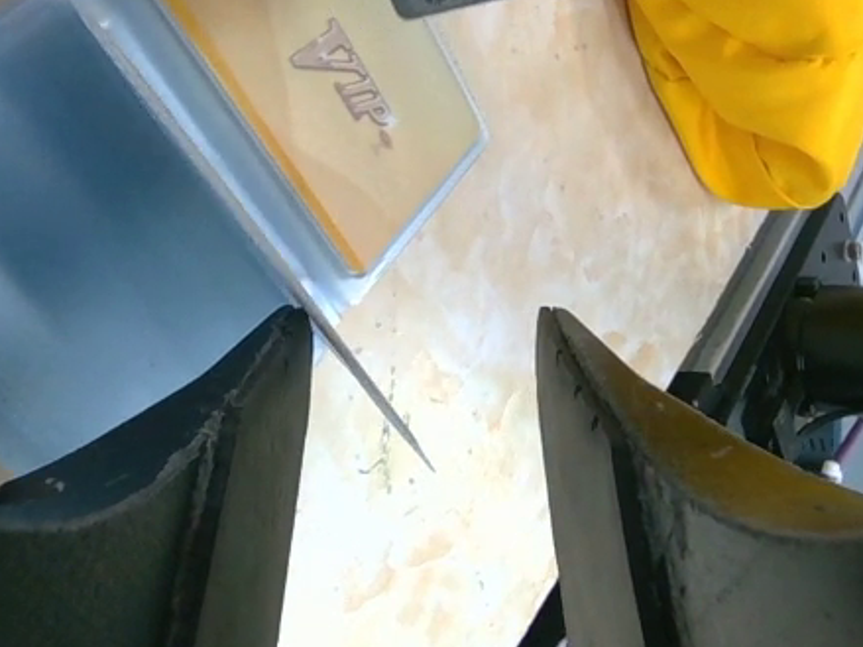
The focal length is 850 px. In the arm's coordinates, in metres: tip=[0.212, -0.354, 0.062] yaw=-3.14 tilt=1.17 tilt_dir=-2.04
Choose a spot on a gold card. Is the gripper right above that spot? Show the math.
Gold card: pixel (335, 71)
Where the gripper would land: (245, 322)
Offset right in the image ≈ 0.010 m
Offset up in the image ≈ 0.055 m
Image right, in the arm's axes = (cos(yaw), sin(yaw)) = (cos(-3.14), sin(-3.14)) = (-1.000, -0.002)
Image up, in the arm's axes = (-sin(yaw), cos(yaw)) = (0.002, -1.000)
Move = offset right × image right + offset up × image up = 0.010 × (-1.000, -0.002) + 0.055 × (0.002, -1.000) = (-0.010, -0.055) m
Goal = tip + move = (0.212, -0.354) + (-0.010, -0.055) = (0.202, -0.409) m
Length of the move = √((-0.010)² + (-0.055)²) = 0.056 m
Lined up (within 0.02 m)? 0.056 ≥ 0.02, so no
